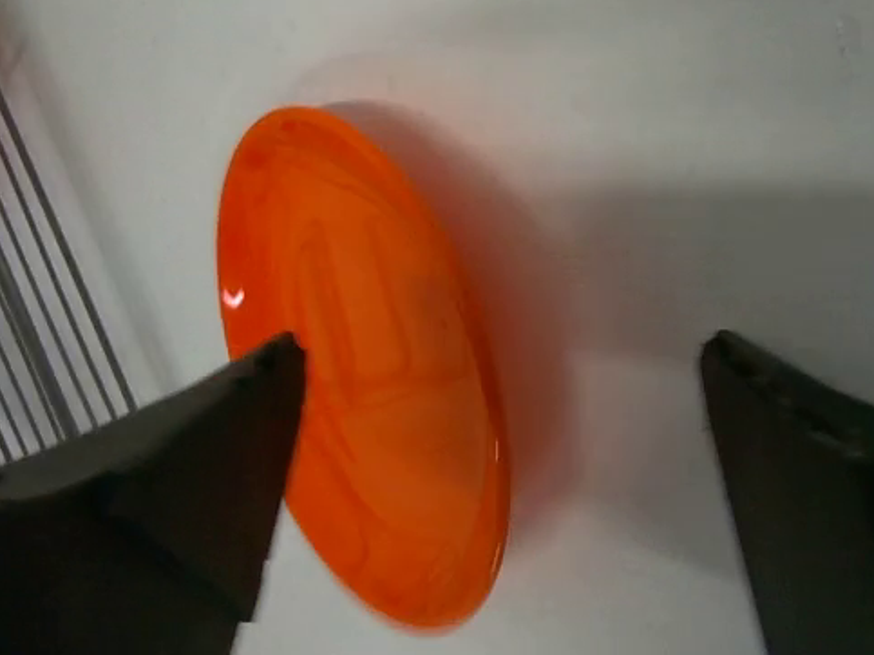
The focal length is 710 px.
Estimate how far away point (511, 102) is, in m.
0.17
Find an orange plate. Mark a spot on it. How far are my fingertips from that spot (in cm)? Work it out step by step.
Where the fingertips would meet: pixel (499, 344), depth ≈ 14.9 cm
Orange plate: pixel (335, 257), depth ≈ 21.2 cm
Forward = object depth − fingertip depth = 21.2 − 14.9 = 6.3 cm
Right of the fingertips ≈ -5.0 cm
Down from the fingertips ≈ -1.6 cm
Straight-line distance = √(forward² + right² + down²) = √(6.3² + (-5.0)² + (-1.6)²) = 8.2 cm
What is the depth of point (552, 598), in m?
0.20
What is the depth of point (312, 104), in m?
0.21
